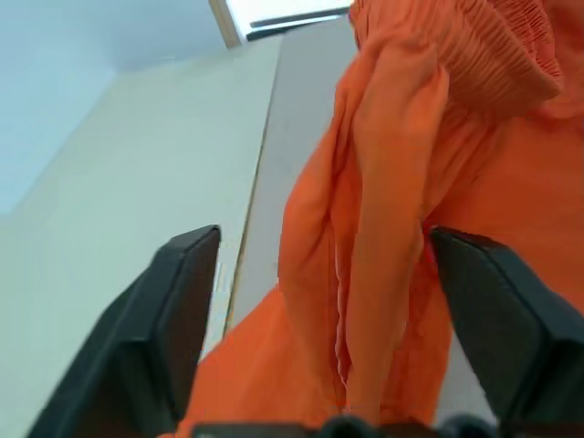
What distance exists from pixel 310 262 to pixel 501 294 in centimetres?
5.9

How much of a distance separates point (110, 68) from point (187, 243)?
865 millimetres

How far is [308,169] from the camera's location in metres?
0.12

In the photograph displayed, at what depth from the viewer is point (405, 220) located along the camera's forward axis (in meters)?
0.10

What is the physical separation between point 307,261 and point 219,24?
2.686 feet

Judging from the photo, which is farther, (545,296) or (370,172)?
(370,172)

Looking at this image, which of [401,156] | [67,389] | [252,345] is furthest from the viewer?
[252,345]

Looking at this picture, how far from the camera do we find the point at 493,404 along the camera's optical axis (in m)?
0.08

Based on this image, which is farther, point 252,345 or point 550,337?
point 252,345

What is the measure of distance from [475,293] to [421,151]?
0.04m

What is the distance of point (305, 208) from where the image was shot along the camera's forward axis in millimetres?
114

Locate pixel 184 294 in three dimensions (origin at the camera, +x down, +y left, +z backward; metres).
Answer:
(0.015, 0.021, -0.072)

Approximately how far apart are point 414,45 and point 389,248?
2.12 inches

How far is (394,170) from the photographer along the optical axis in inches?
3.68

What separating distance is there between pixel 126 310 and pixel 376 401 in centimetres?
9.5

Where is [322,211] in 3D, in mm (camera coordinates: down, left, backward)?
(-3, -10, -112)

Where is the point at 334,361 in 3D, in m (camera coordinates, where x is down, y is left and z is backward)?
(0.054, -0.017, -0.135)

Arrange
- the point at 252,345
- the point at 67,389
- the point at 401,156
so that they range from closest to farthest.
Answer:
1. the point at 67,389
2. the point at 401,156
3. the point at 252,345

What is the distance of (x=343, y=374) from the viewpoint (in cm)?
13.4

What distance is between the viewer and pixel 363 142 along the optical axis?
95mm

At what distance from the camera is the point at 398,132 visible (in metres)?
0.09

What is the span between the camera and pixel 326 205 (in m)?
0.11
